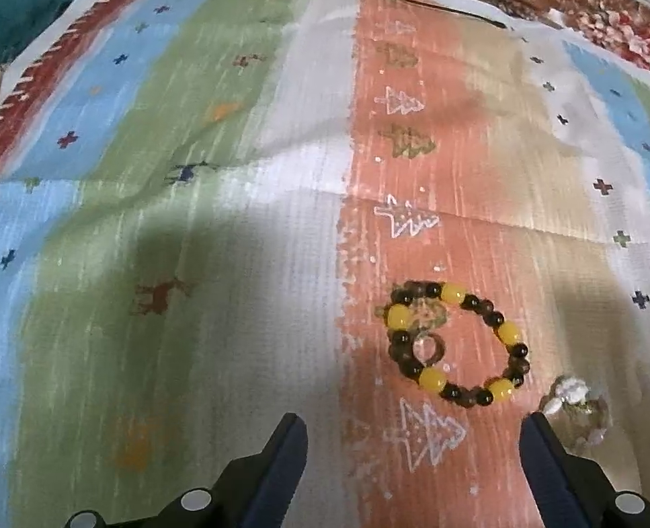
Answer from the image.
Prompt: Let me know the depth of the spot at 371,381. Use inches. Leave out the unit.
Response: 8.0

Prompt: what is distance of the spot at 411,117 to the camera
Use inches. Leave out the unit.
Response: 12.7

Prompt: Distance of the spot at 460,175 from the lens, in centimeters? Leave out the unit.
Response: 29.2

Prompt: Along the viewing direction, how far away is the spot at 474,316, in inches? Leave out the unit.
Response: 9.0

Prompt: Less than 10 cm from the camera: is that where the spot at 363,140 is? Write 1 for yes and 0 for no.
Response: 0

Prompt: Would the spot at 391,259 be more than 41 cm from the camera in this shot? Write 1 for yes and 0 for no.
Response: 0

